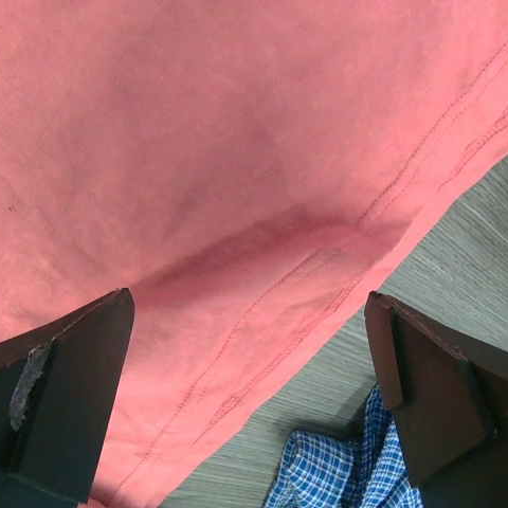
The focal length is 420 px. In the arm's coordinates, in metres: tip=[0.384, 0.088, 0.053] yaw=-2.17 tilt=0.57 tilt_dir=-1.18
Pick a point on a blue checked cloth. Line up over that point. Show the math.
Blue checked cloth: at (325, 471)
Where the gripper would land: (224, 264)
Gap right in the image ≈ 0.050 m
Gap up in the image ≈ -0.125 m
Image right, in the arm's axes = (cos(yaw), sin(yaw)) = (cos(-2.17), sin(-2.17)) = (-0.564, -0.826)
Image up, in the arm's axes = (-sin(yaw), cos(yaw)) = (0.826, -0.564)
Move = gap right × image right + gap up × image up = 0.050 × (-0.564, -0.826) + (-0.125) × (0.826, -0.564) = (-0.131, 0.029) m
New position = tip + move = (0.384, 0.088) + (-0.131, 0.029) = (0.253, 0.117) m
Length of the move = √((-0.131)² + 0.029²) = 0.134 m
Lined up before the move (within 0.02 m)? 0.134 ≥ 0.02, so no
